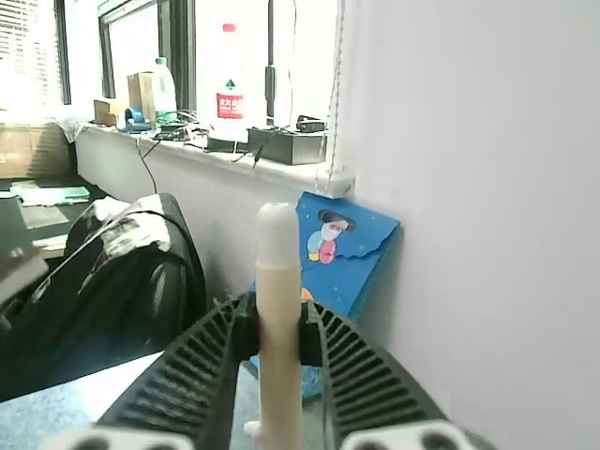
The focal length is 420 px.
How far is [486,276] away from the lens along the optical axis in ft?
1.501

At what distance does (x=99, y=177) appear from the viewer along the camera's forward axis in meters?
1.571

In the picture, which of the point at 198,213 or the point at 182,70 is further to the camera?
the point at 182,70

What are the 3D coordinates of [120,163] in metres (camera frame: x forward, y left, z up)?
(1.365, 0.610, 0.199)

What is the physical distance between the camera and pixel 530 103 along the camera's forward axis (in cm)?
40.1

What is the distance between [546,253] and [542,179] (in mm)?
71

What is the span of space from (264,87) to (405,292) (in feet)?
1.679

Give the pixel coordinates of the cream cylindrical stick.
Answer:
(278,310)

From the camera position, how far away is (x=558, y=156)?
388 millimetres

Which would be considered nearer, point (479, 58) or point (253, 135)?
point (479, 58)

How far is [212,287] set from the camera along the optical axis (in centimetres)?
97.6

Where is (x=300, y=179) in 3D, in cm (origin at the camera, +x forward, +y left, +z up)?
(64.0, 1.5, 7.0)

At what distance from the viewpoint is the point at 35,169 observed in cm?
174.7

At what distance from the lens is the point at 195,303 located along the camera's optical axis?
800 millimetres

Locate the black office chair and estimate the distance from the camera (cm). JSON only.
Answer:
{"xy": [142, 282], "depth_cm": 74.8}

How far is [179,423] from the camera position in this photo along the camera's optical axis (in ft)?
0.252

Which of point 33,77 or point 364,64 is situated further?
point 33,77

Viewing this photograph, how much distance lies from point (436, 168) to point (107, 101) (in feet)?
4.239

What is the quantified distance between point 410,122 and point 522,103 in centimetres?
13.0
